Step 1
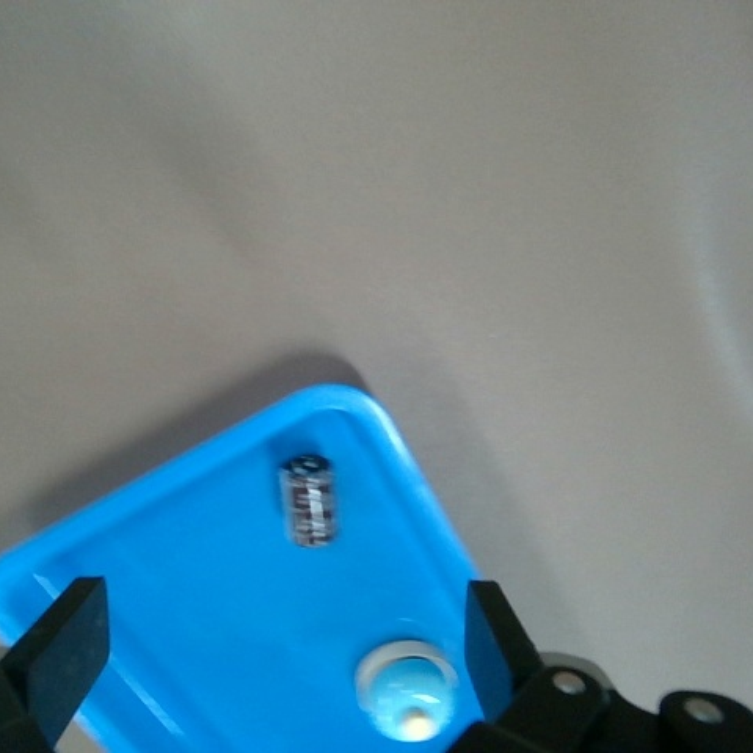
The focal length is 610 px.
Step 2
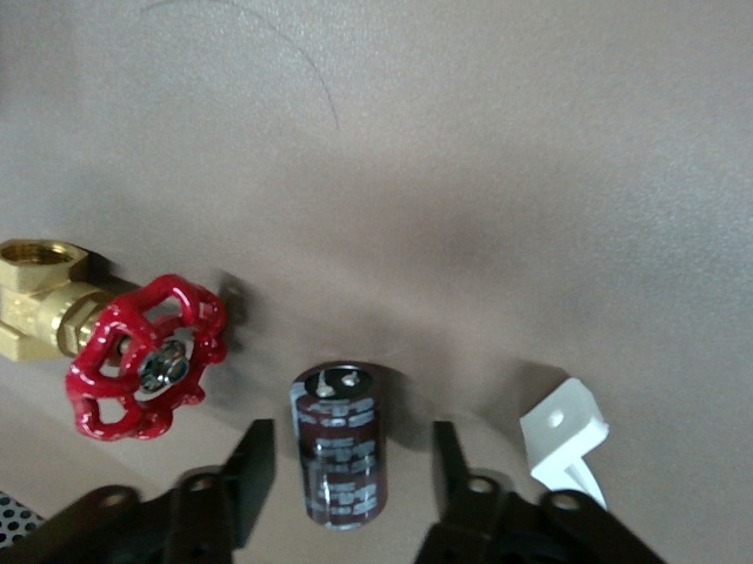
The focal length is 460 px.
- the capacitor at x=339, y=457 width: 0.03 metres
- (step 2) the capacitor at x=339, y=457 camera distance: 0.14 metres
